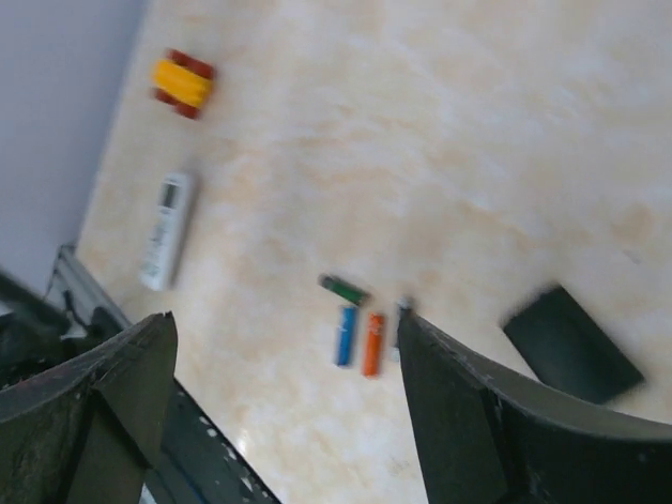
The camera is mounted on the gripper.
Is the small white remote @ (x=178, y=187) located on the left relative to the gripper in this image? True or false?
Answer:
true
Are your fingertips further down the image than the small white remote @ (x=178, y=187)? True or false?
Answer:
true
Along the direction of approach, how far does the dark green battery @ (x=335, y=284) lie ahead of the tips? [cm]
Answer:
~12.8 cm
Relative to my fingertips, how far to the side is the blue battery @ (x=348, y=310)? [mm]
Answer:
right: 41 mm
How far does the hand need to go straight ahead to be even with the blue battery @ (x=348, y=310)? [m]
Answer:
~0.106 m
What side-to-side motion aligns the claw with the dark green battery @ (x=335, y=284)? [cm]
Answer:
right: 3.3 cm
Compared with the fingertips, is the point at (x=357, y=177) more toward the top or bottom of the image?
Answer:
top
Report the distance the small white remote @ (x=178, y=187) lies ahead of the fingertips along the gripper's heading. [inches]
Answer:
~11.8 in
